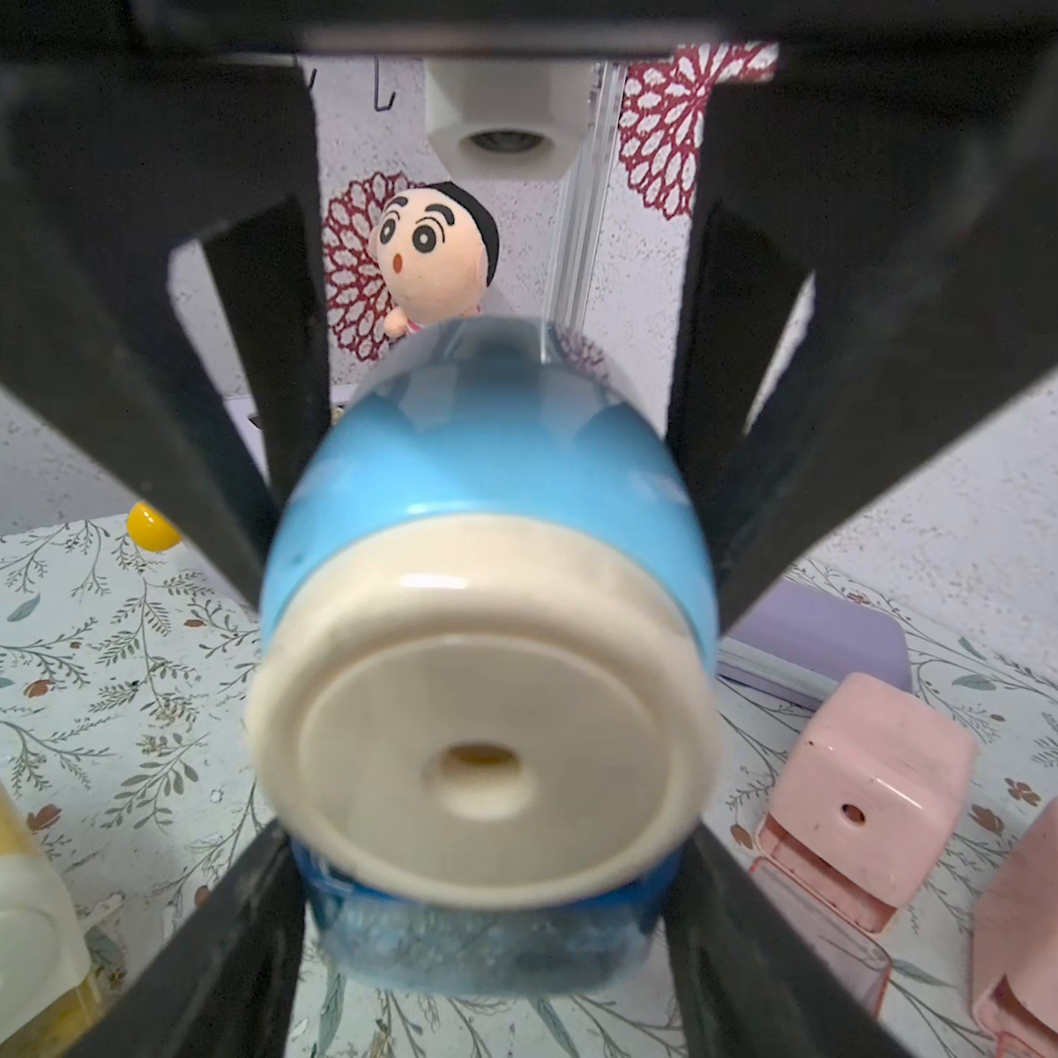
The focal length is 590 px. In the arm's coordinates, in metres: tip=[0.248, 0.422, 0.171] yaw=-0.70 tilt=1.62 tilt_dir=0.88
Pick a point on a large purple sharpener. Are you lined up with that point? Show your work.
Large purple sharpener: at (806, 637)
Where the gripper would land if lowered straight down: (488, 856)
Gap right in the picture ≈ 0.197 m
Gap up in the picture ≈ 0.233 m
Picture right, in the arm's axes = (cos(yaw), sin(yaw)) = (cos(-0.70), sin(-0.70)) = (0.765, -0.644)
Picture up, in the arm's axes = (-sin(yaw), cos(yaw)) = (0.644, 0.765)
Move = gap right · picture right + gap up · picture up = 0.197 · (0.765, -0.644) + 0.233 · (0.644, 0.765) = (0.301, 0.051) m
Target = tip + move = (0.248, 0.422) + (0.301, 0.051) = (0.549, 0.473) m
Distance to move = √(0.301² + 0.051²) = 0.305 m
Lined up (within 0.02 m)? 0.305 ≥ 0.02, so no
